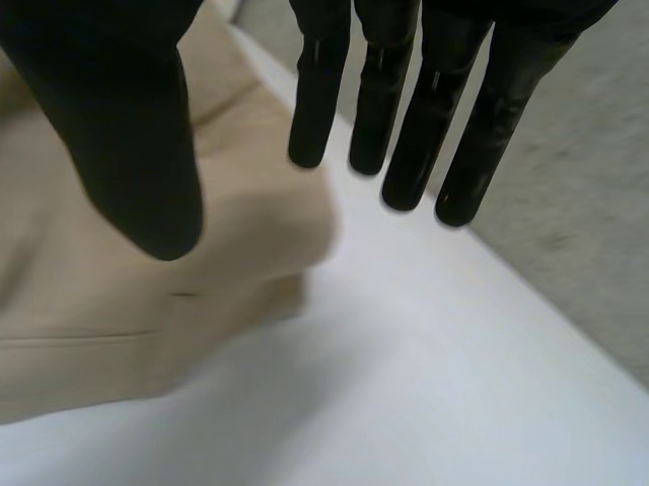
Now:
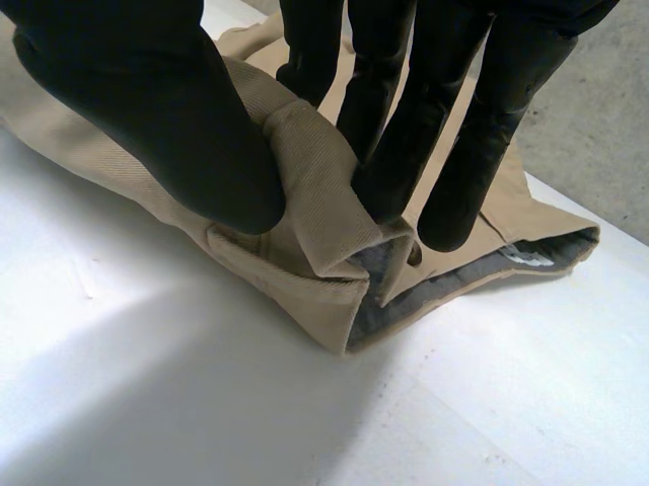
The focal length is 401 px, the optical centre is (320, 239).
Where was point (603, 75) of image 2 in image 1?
[634, 218]
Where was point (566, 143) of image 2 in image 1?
[586, 276]
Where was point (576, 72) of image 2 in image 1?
[606, 208]
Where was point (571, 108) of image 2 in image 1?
[596, 243]
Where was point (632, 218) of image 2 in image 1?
[648, 370]
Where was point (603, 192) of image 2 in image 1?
[620, 336]
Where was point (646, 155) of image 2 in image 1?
out of view
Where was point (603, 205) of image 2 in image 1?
[618, 348]
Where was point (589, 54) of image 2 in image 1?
[621, 194]
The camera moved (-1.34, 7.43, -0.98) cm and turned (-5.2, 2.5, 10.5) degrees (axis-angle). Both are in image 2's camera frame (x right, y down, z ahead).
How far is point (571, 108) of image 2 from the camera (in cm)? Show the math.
Same point in image 1: (596, 243)
Lens distortion: small
Without the rotation = (596, 243) rotated by (5.2, -2.5, -10.5) degrees = (566, 159)
Shift in y = 159 - 108 = 51 px
Pixels from centre = 159 - 239 = -80 px
Depth = (focal length × move down - pixels from centre × move ahead) / shift = (401 × 7.43 - (-80) × (-0.98)) / 51 = (2979.43 - 78.4) / 51 = 2901.03 / 51 = 56.9 cm
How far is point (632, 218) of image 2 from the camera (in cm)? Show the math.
Same point in image 1: (648, 370)
Lens distortion: small
Without the rotation = (648, 370) rotated by (5.2, -2.5, -10.5) degrees = (628, 271)
Shift in y = 271 - 218 = 53 px
Pixels from centre = 271 - 239 = 32 px
Depth = (focal length × move down - pixels from centre × move ahead) / shift = (401 × 7.43 - 32 × (-0.98)) / 53 = (2979.43 - (-31.36)) / 53 = 3010.79 / 53 = 56.8 cm
